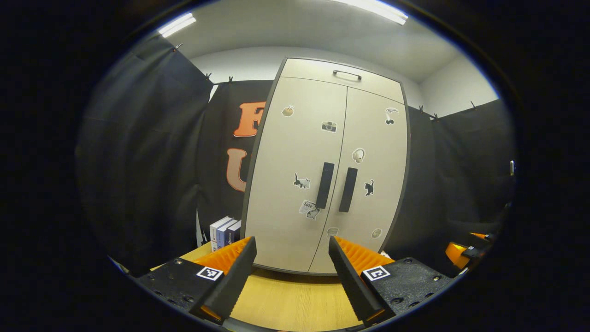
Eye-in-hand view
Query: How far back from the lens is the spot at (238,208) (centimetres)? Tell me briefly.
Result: Measured from the camera, the spot at (238,208) is 99.3 cm away.
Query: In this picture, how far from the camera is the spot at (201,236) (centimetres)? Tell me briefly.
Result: The spot at (201,236) has a depth from the camera of 99.2 cm.
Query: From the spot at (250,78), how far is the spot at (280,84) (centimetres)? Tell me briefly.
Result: The estimated distance from the spot at (280,84) to the spot at (250,78) is 84.5 cm.
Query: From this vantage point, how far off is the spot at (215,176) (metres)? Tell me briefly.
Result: The spot at (215,176) has a depth from the camera of 0.997 m.
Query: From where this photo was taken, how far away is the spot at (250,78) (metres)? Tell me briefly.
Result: Measured from the camera, the spot at (250,78) is 1.020 m away.
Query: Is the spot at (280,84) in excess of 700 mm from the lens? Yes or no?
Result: no
